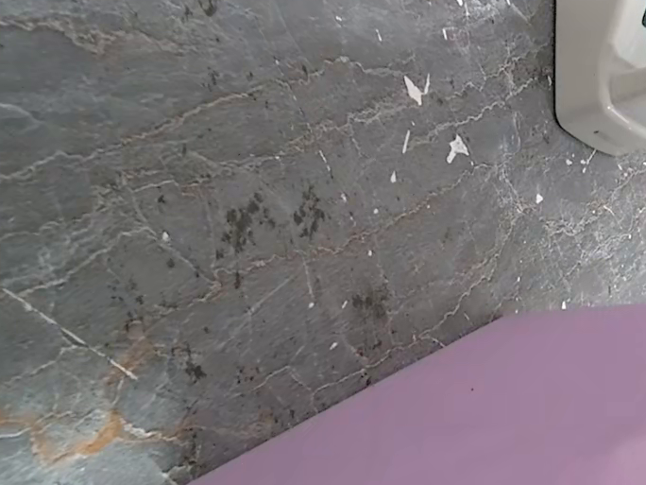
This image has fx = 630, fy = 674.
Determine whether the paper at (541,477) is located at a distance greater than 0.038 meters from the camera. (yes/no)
Yes
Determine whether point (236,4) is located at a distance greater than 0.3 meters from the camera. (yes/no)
No
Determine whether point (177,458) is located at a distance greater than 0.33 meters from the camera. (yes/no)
No
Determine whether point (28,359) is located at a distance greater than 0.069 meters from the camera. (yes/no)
Yes
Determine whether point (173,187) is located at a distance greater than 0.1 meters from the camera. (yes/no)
Yes
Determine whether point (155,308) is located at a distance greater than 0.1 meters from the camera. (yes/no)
Yes
